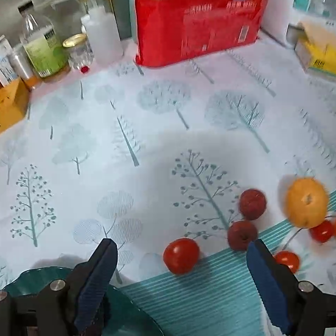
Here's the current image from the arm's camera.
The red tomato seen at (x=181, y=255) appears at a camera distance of 19 cm.
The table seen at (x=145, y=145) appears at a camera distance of 27 cm.
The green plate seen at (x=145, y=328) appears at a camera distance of 16 cm.
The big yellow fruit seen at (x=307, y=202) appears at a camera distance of 19 cm.
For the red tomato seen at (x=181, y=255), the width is 4 cm.
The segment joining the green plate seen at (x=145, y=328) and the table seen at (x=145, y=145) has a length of 21 cm.
